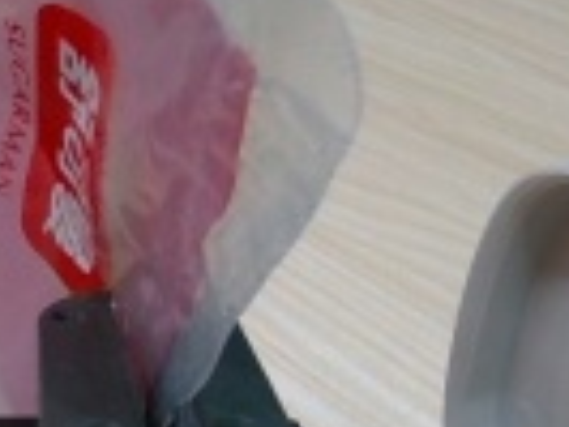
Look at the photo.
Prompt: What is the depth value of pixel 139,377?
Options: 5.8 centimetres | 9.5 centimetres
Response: 9.5 centimetres

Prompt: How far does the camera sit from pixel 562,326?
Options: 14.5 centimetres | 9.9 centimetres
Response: 14.5 centimetres

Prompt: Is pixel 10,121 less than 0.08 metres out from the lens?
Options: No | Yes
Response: No

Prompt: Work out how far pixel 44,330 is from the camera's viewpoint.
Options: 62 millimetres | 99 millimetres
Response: 99 millimetres

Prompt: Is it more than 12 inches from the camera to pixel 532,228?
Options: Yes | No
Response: No

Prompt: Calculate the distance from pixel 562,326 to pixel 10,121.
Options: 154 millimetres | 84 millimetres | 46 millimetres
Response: 84 millimetres

